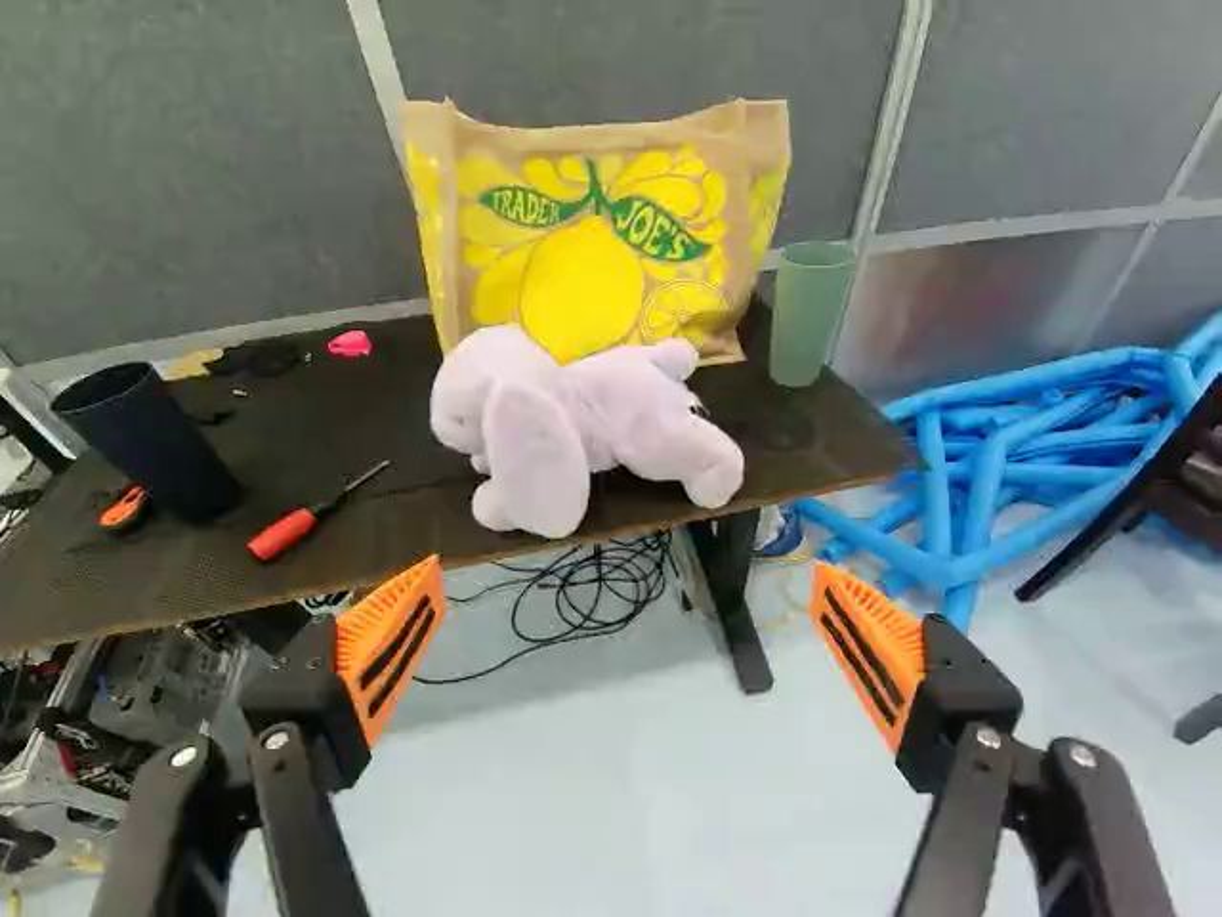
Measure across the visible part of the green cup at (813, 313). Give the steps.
Real size ~ 8.3 cm
Edge pixels: (775, 306), (840, 319)
Apparent size = sqrt((840 - 775)**2 + (319 - 306)**2) = 66 px
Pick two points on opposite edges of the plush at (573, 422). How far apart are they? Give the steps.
Real size ~ 24.6 cm
Edge pixels: (449, 446), (696, 399)
Apparent size = sqrt((696 - 449)**2 + (446 - 399)**2) = 251 px
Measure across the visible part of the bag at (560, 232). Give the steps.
Real size ~ 45.8 cm
Edge pixels: (421, 232), (772, 232)
Apparent size = 772 - 421 = 351 px
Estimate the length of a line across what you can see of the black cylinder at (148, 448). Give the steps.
Real size ~ 8.1 cm
Edge pixels: (125, 472), (184, 413)
Apparent size = sqrt((184 - 125)**2 + (472 - 413)**2) = 83 px
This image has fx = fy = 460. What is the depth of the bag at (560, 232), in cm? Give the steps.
Depth = focal length * real size / apparent size = 460 * 45.8 / 351 = 60.0 cm
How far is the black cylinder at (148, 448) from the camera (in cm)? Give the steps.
Depth = focal length * real size / apparent size = 460 * 8.1 / 83 = 44.9 cm
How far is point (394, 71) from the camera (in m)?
0.674
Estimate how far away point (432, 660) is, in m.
1.056
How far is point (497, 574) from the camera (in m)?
1.225
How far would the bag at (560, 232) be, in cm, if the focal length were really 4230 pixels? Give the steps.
Depth = focal length * real size / apparent size = 4230 * 45.8 / 351 = 551.9 cm
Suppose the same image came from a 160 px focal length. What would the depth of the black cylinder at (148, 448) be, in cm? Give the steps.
Depth = focal length * real size / apparent size = 160 * 8.1 / 83 = 15.6 cm
